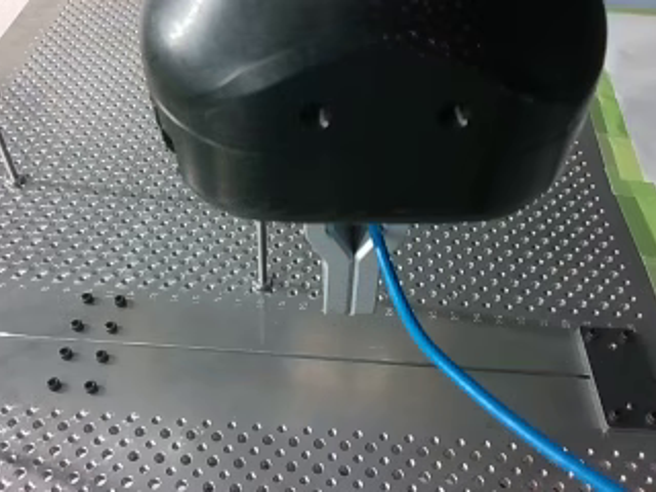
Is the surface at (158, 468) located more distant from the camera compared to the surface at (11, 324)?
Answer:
No.
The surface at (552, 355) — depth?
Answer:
~55.4 centimeters.
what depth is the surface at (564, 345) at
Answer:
~56.3 centimeters.
